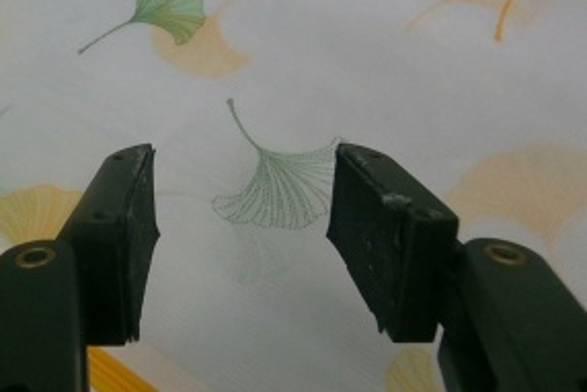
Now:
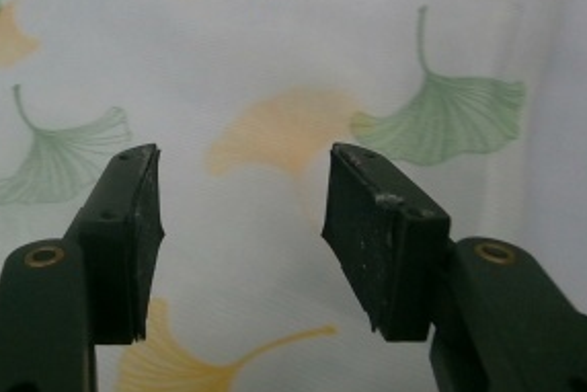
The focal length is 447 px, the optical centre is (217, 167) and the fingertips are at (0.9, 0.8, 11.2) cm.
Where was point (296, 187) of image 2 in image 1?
[548, 248]
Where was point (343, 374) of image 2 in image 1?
out of view
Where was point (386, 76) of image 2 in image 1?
out of view
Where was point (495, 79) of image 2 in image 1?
out of view
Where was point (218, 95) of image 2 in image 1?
[451, 141]
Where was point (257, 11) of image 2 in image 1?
[485, 58]
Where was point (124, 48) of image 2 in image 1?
[343, 77]
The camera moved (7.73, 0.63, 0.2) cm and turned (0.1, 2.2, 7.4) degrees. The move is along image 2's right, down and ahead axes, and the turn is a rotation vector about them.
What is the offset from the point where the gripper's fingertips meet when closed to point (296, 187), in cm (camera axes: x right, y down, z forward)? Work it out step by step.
Same point in image 1: (548, 248)
Lens distortion: small
Without the rotation = (548, 248) rotated by (-0.1, -2.2, -7.4) degrees = (530, 206)
Disparity in x = 530 - 296 = 234 px
Pixels from centre = 530 - 217 = 313 px
Depth = (focal length * move right - pixels from centre * move ahead) / disparity = (447 * 7.73 - 313 * 0.2) / 234 = (3455.31 - 62.6) / 234 = 3392.71 / 234 = 14.5 cm
Right of the camera = (x - centre x) * depth / focal length = (296 - 217) * 14.5 / 447 = 2.6 cm
Down from the camera = (y - centre y) * depth / focal length = (187 - 167) * 14.5 / 447 = 0.6 cm
From the fingertips = (right, down, depth) - fingertips = (2.6, 0.6, 14.5) - (0.9, 0.8, 11.2) = (1.7, -0.2, 3.3) cm
Is that point where the fingertips would close? no
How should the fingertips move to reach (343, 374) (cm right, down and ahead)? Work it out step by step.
Same point in image 1: out of view, so can't triangulate
Estimated depth: about 12.0 cm
Right of the camera = (x - centre x) * depth / focal length = (343 - 217) * 12.0 / 447 = 3.4 cm
Down from the camera = (y - centre y) * depth / focal length = (374 - 167) * 12.0 / 447 = 5.6 cm
From the fingertips = (right, down, depth) - fingertips = (3.4, 5.6, 12.0) - (0.9, 0.8, 11.2) = (2.5, 4.8, 0.8) cm
Is that point where the fingertips would close? no
